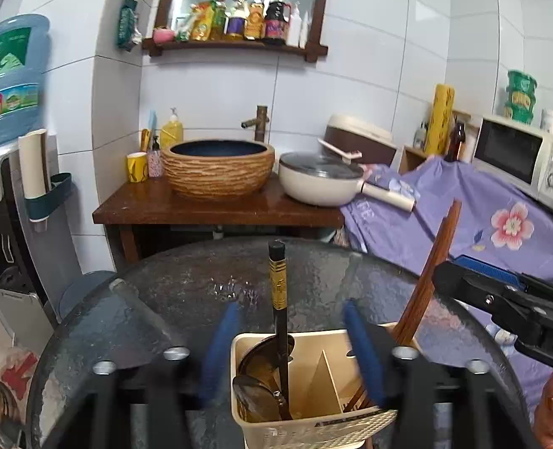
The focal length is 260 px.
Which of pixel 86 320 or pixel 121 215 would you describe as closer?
pixel 86 320

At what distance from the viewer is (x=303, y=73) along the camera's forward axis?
0.97 metres

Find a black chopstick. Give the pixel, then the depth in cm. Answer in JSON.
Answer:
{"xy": [277, 291], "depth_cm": 12.8}

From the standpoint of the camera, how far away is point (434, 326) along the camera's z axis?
37.4cm

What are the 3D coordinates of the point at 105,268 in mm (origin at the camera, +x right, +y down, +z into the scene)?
(-648, 157, 808)

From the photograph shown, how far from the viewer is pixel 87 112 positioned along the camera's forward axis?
0.56 meters

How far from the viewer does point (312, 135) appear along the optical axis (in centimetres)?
110.5

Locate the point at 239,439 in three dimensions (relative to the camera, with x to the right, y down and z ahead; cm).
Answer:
(-4.5, 23.3, 20.6)

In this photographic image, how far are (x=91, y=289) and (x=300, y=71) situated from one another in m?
1.17

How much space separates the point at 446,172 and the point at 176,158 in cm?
99.1

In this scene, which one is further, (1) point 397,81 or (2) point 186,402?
(1) point 397,81

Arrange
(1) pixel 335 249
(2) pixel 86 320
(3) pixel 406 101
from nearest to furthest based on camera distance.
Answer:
(2) pixel 86 320 < (1) pixel 335 249 < (3) pixel 406 101

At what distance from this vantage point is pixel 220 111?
3.292 feet

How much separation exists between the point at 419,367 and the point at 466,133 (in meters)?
1.18

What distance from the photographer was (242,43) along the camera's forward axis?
0.81m

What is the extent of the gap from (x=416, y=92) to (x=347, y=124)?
1.800 ft

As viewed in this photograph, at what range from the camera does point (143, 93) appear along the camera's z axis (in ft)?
2.97

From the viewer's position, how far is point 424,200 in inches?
30.67
